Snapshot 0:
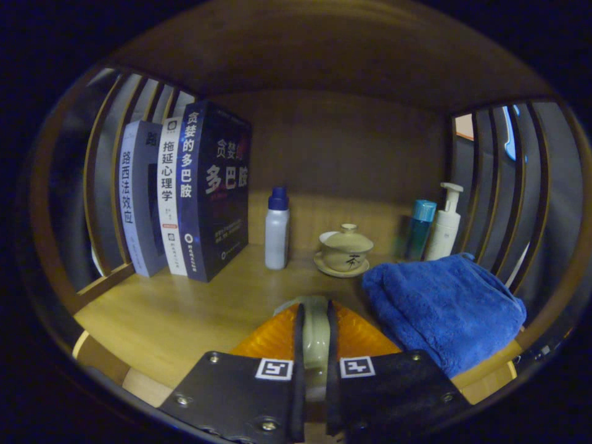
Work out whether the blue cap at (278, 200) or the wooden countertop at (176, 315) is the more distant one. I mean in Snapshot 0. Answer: blue cap
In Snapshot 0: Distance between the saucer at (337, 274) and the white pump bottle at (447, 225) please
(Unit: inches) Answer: 8.0
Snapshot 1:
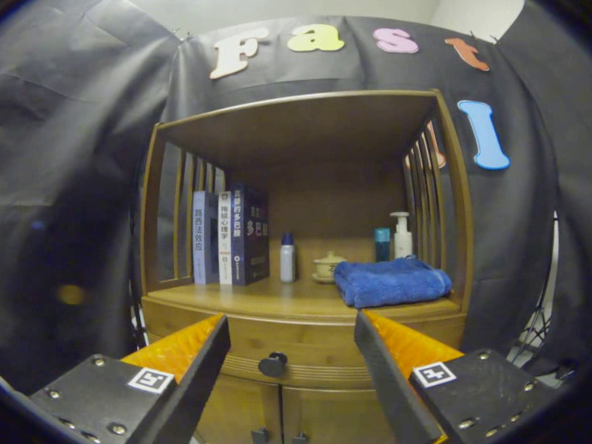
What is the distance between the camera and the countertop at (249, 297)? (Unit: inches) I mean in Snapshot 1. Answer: 17.0
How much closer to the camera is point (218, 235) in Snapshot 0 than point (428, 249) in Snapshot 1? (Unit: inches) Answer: 7.8
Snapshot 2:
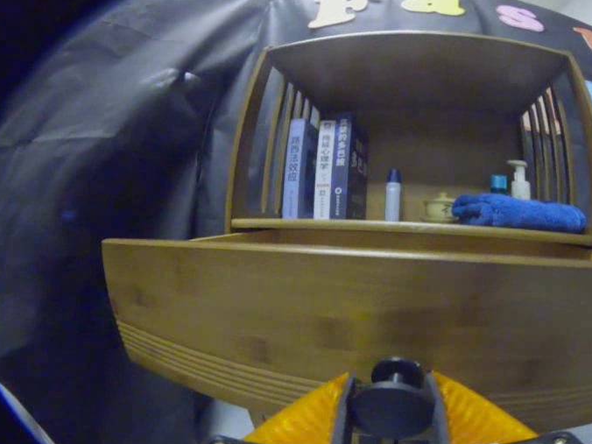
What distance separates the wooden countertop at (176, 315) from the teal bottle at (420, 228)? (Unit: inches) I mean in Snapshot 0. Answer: 14.6
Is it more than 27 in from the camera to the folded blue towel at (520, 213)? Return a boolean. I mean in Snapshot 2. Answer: False
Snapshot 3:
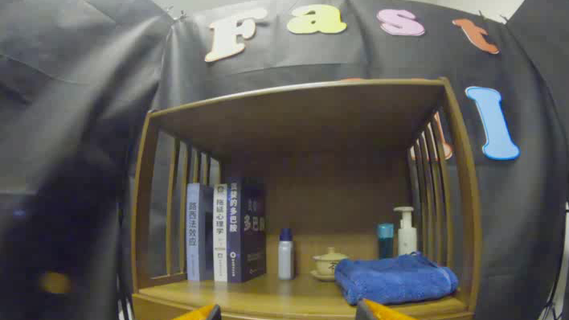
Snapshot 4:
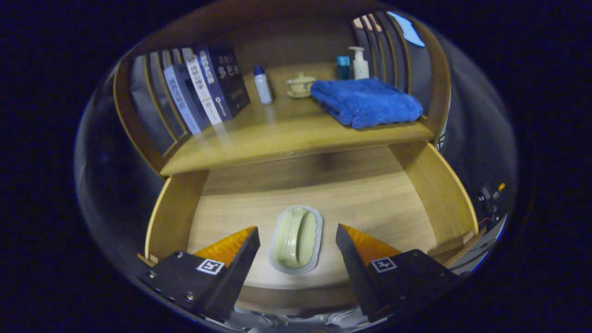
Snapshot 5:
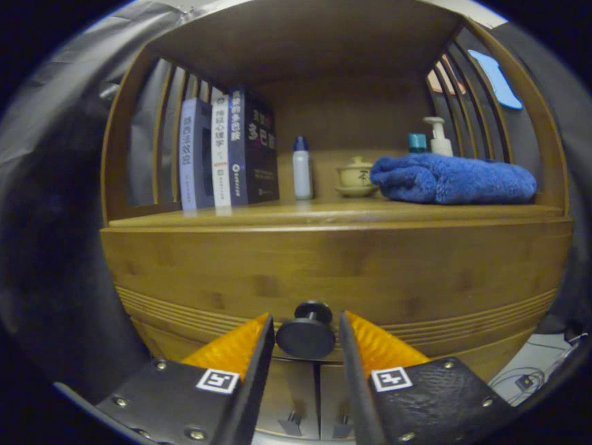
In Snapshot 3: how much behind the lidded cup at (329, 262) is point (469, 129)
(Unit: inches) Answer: 6.6
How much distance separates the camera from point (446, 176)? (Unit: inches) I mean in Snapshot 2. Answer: 24.5
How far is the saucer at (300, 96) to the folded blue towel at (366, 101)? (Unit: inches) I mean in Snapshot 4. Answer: 8.3
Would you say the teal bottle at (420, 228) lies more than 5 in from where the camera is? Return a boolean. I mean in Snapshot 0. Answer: True
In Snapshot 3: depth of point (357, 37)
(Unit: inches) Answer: 33.7
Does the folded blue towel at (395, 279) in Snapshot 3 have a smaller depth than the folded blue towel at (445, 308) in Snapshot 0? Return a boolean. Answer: False
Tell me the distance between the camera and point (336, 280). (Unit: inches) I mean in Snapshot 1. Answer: 17.7
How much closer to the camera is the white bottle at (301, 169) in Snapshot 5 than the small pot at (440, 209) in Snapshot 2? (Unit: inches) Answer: 4.3
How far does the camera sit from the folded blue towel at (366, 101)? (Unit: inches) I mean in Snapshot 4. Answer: 7.3
